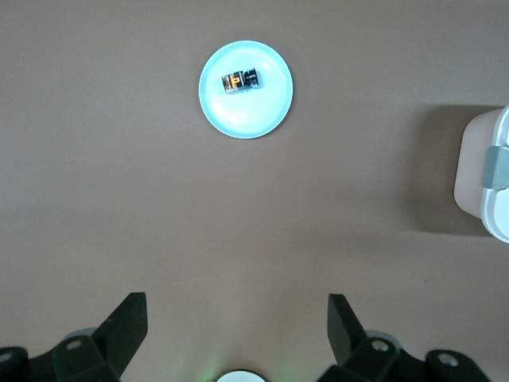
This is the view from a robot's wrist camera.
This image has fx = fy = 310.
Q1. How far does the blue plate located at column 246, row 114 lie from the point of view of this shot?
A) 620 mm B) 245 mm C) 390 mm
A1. A

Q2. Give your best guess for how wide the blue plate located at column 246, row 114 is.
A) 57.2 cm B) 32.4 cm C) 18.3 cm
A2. C

